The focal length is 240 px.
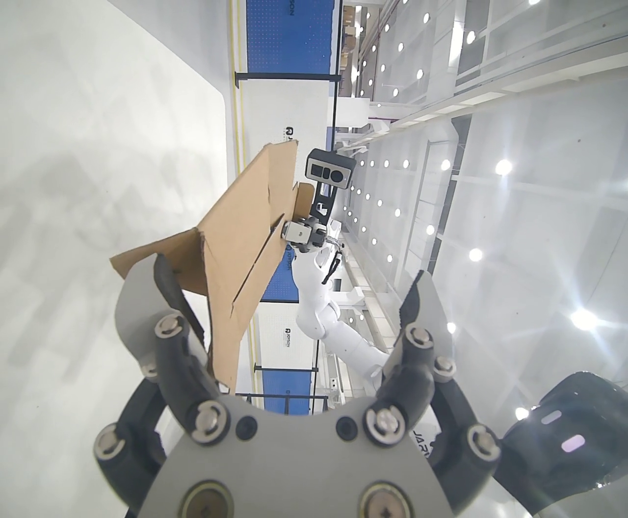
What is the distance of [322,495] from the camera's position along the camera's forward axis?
47 millimetres

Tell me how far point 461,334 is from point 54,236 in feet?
16.517

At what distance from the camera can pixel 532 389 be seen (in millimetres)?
2844

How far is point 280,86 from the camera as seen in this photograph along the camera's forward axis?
101.37 inches

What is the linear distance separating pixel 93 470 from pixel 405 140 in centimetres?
663.5

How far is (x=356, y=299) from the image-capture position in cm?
626.3

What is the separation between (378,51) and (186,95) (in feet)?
23.902

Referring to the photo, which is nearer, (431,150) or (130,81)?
(130,81)

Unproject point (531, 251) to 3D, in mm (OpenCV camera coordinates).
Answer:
(3050, -153, 2934)

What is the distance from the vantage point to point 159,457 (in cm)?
6.6

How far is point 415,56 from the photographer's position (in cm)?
459.1

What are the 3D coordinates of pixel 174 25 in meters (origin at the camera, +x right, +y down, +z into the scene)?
(-0.768, -1.450, 1.314)

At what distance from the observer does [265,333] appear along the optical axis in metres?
3.782

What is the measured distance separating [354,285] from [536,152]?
466.3cm

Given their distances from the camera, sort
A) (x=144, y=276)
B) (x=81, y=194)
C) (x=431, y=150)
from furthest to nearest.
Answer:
(x=431, y=150)
(x=81, y=194)
(x=144, y=276)

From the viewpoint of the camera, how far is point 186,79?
387mm

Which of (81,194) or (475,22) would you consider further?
(475,22)
